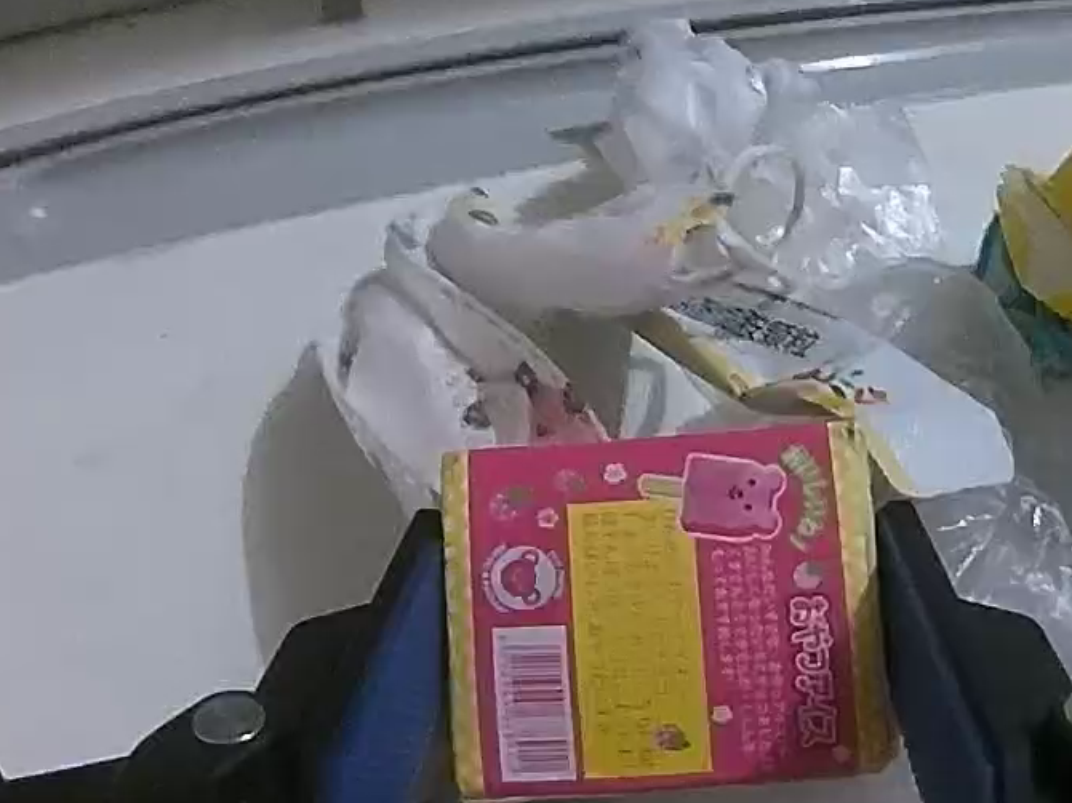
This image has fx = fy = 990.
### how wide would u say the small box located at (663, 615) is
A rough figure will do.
5 cm

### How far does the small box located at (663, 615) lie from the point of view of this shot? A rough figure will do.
10 cm

